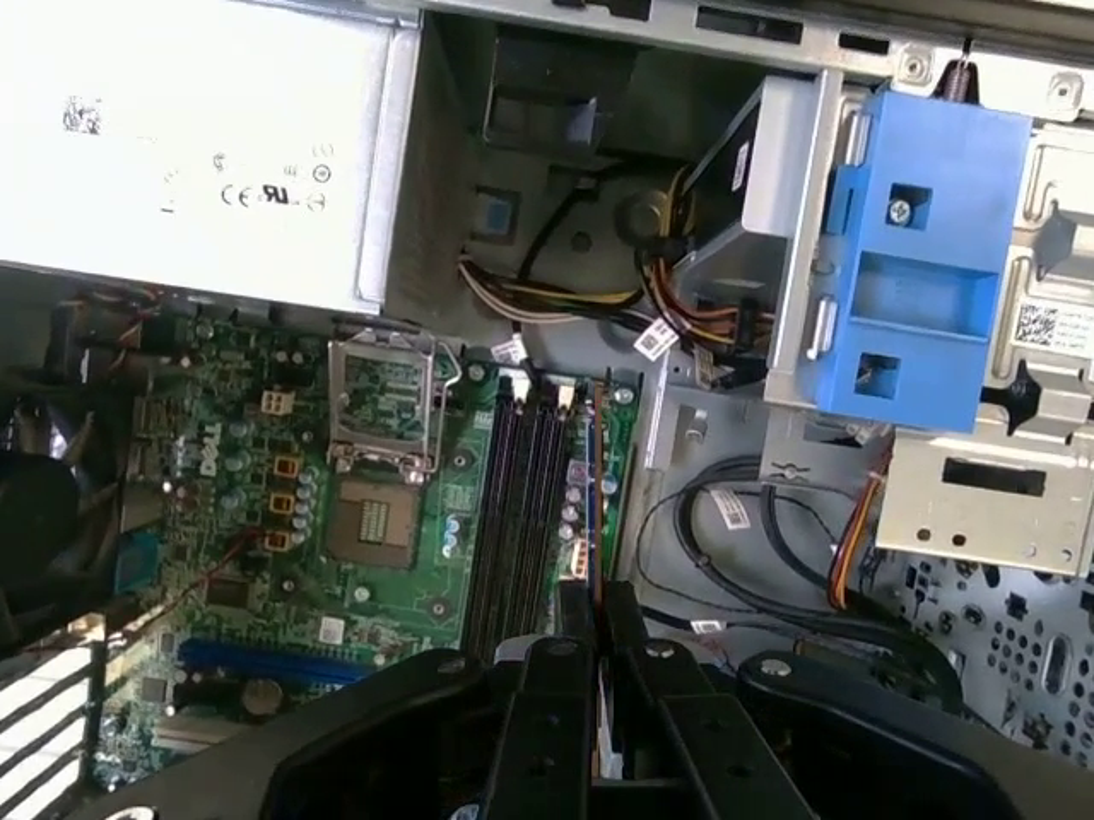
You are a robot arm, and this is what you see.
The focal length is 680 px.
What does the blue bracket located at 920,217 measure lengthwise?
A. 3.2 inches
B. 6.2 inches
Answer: A.
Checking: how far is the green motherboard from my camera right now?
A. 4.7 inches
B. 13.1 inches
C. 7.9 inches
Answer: B.
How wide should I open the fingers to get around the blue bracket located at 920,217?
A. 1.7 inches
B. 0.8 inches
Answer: A.
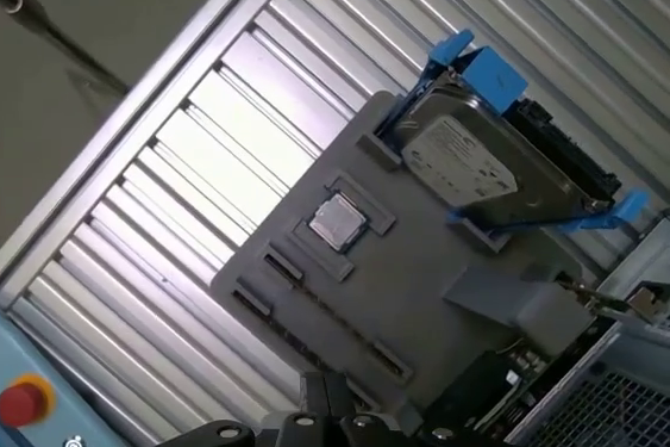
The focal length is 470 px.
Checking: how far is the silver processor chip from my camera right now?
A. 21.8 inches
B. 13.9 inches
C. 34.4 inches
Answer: B.
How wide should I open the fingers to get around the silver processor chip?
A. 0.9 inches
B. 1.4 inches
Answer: B.
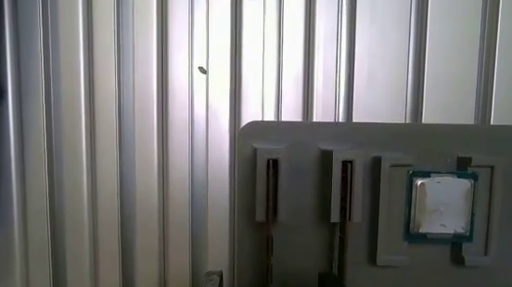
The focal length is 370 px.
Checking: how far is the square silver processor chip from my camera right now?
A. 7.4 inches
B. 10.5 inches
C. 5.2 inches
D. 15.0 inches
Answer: A.
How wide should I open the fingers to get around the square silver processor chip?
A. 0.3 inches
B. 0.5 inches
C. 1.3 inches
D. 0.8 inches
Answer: C.
